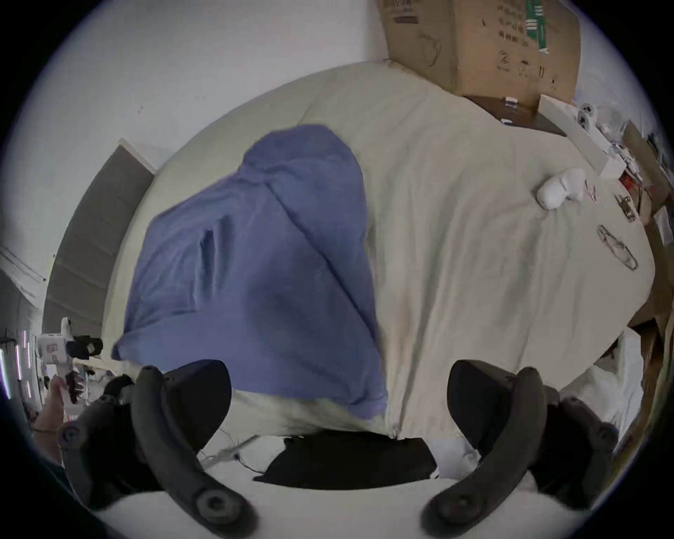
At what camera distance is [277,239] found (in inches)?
9.71

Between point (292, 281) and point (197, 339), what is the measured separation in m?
0.173

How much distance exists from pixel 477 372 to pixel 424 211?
19.2cm

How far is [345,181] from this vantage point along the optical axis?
260 millimetres

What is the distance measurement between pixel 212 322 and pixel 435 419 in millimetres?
288

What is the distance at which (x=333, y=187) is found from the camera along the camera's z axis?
0.260m

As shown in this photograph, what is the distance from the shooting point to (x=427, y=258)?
19.1 centimetres

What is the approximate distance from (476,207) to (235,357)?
34.3cm

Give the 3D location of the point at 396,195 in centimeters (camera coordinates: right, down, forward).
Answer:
(7.3, -9.1, 22.9)

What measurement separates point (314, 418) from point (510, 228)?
0.998ft

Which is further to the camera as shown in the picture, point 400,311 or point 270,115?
point 270,115

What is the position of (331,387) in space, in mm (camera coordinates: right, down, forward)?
(-5, 113, 170)

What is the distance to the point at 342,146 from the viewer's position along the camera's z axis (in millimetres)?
289

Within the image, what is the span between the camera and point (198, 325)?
0.779 ft

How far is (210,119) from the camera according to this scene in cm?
70.8

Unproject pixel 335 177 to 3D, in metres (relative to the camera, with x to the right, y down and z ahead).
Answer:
(-0.002, -0.133, 0.267)

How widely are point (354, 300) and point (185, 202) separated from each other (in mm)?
482

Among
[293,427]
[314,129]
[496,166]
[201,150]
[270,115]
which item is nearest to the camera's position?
[293,427]

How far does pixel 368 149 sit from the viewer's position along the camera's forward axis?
0.276m

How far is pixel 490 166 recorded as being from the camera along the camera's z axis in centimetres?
21.2

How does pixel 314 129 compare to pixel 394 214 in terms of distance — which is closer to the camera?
pixel 394 214

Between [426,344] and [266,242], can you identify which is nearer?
[426,344]

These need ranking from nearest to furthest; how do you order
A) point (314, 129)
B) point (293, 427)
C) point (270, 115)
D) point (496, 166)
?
1. point (293, 427)
2. point (496, 166)
3. point (314, 129)
4. point (270, 115)
